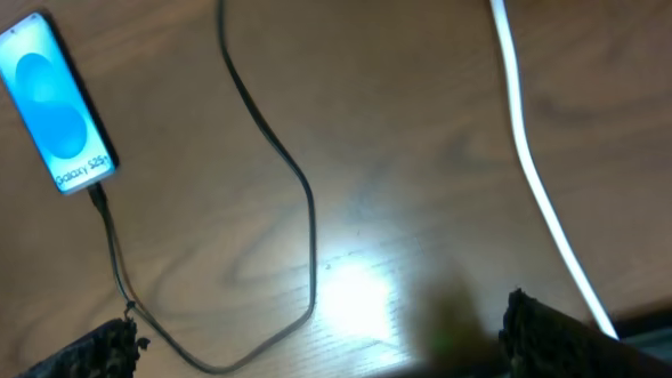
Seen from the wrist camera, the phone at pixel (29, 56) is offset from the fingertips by 26 centimeters to the left.
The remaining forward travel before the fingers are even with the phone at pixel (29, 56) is 29 centimeters.
